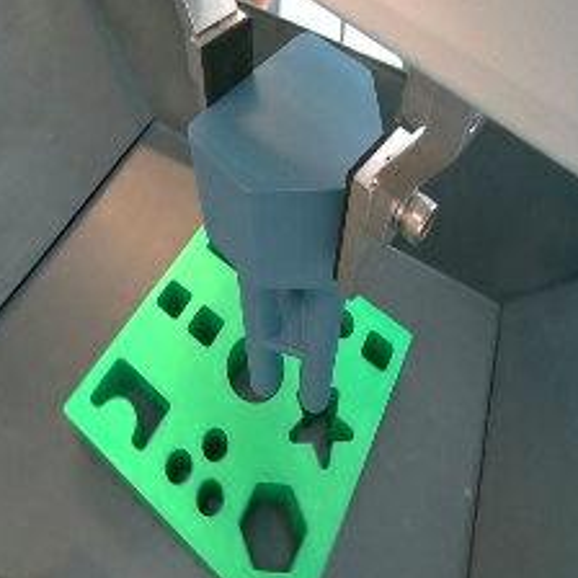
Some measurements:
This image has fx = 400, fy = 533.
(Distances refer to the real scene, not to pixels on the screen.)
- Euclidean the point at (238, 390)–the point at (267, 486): 3.5 inches
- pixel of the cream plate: cream plate not visible
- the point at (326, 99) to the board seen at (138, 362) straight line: 10.8 inches
